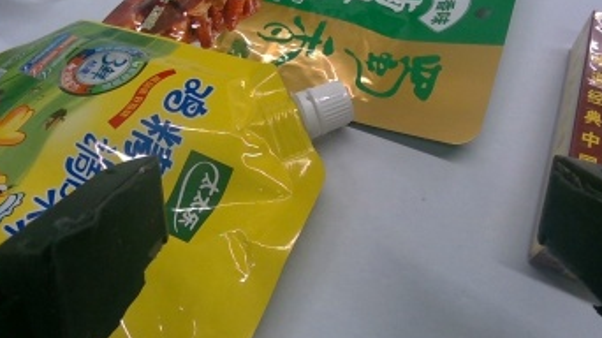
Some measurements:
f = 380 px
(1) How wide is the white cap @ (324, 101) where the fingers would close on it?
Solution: 2.2 cm
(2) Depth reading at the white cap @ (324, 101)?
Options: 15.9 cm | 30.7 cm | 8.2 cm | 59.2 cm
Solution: 15.9 cm
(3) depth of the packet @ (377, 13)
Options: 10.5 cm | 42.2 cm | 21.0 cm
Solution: 21.0 cm
